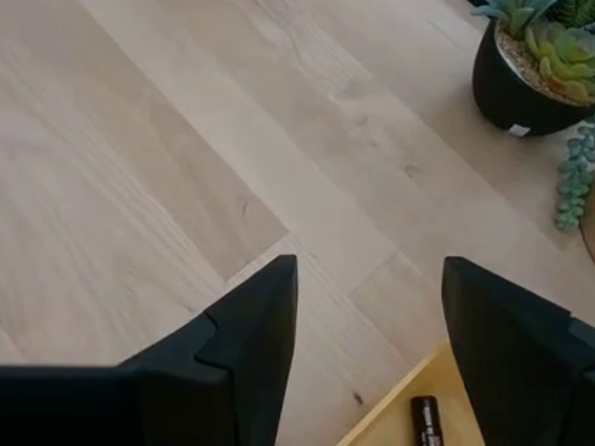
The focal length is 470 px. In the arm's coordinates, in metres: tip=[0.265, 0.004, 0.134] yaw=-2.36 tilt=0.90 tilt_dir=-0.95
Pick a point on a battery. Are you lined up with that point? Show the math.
Battery: pixel (423, 403)
Going straight down, the gripper lands at: (292, 371)
Gap right in the picture ≈ 0.065 m
Gap up in the picture ≈ -0.015 m
Picture right, in the arm's axes = (cos(yaw), sin(yaw)) = (cos(-2.36), sin(-2.36)) = (-0.710, -0.704)
Picture up, in the arm's axes = (-sin(yaw), cos(yaw)) = (0.704, -0.710)
Move = gap right × picture right + gap up × picture up = 0.065 × (-0.710, -0.704) + (-0.015) × (0.704, -0.710) = (-0.057, -0.035) m
New position = tip + move = (0.265, 0.004) + (-0.057, -0.035) = (0.208, -0.031) m
Length of the move = √((-0.057)² + (-0.035)²) = 0.067 m
Lined up (within 0.02 m)? 0.067 ≥ 0.02, so no
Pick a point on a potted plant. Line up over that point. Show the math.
Potted plant: pixel (571, 13)
Going straight down, the gripper lands at: (292, 371)
Gap right in the picture ≈ 0.176 m
Gap up in the picture ≈ 0.226 m
Picture right, in the arm's axes = (cos(yaw), sin(yaw)) = (cos(-2.36), sin(-2.36)) = (-0.710, -0.704)
Picture up, in the arm's axes = (-sin(yaw), cos(yaw)) = (0.704, -0.710)
Move = gap right × picture right + gap up × picture up = 0.176 × (-0.710, -0.704) + 0.226 × (0.704, -0.710) = (0.034, -0.284) m
New position = tip + move = (0.265, 0.004) + (0.034, -0.284) = (0.299, -0.280) m
Length of the move = √(0.034² + (-0.284)²) = 0.286 m
Lined up before moving (within 0.02 m)? 0.286 ≥ 0.02, so no
